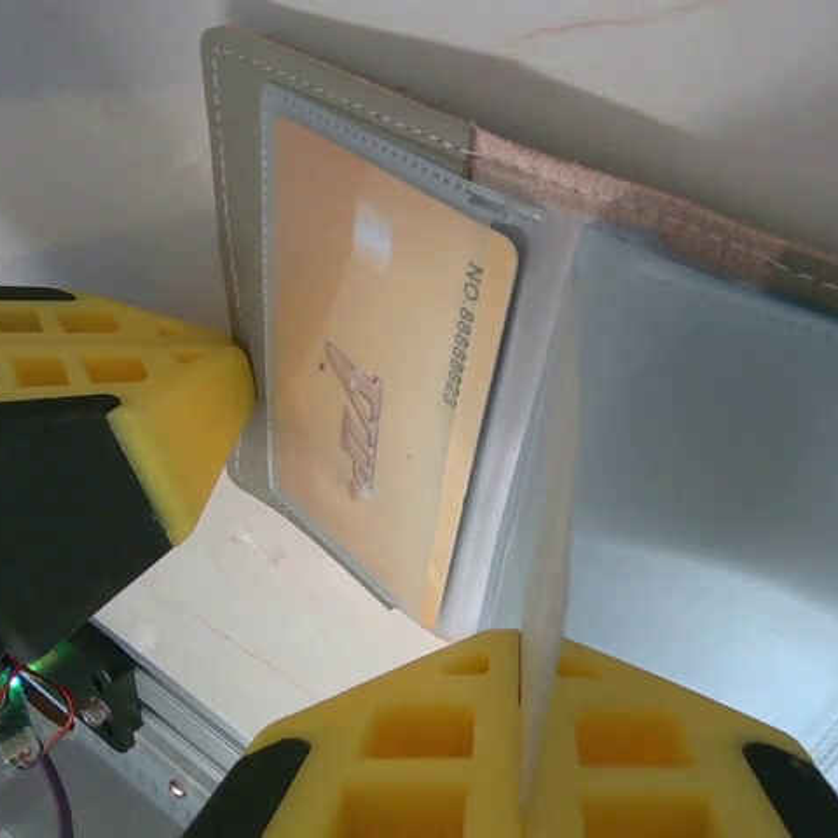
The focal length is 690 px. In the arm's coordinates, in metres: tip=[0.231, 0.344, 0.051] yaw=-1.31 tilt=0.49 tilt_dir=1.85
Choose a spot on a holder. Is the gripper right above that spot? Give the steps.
Holder: at (236, 194)
Where the gripper would land: (612, 540)
Error right in the picture ≈ -0.084 m
Error up in the picture ≈ 0.051 m
Picture right, in the arm's axes = (cos(yaw), sin(yaw)) = (cos(-1.31), sin(-1.31)) = (0.258, -0.966)
Picture up, in the arm's axes = (-sin(yaw), cos(yaw)) = (0.966, 0.258)
Move = error right × picture right + error up × picture up = -0.084 × (0.258, -0.966) + 0.051 × (0.966, 0.258) = (0.028, 0.094) m
New position = tip + move = (0.231, 0.344) + (0.028, 0.094) = (0.259, 0.438) m
Length of the move = √(0.028² + 0.094²) = 0.098 m
Lined up (within 0.02 m)? 0.098 ≥ 0.02, so no
